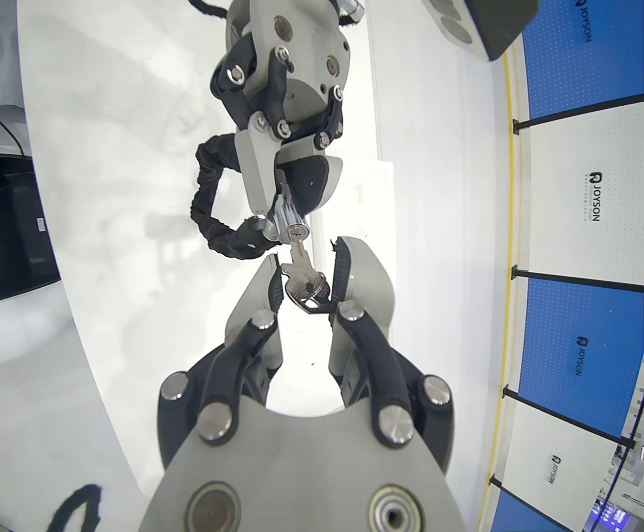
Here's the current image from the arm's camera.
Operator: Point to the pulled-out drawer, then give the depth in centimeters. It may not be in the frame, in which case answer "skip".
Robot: skip
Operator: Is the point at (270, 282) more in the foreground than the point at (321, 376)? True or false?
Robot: true
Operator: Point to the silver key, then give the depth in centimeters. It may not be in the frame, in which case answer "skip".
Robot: (302, 281), 12.7cm
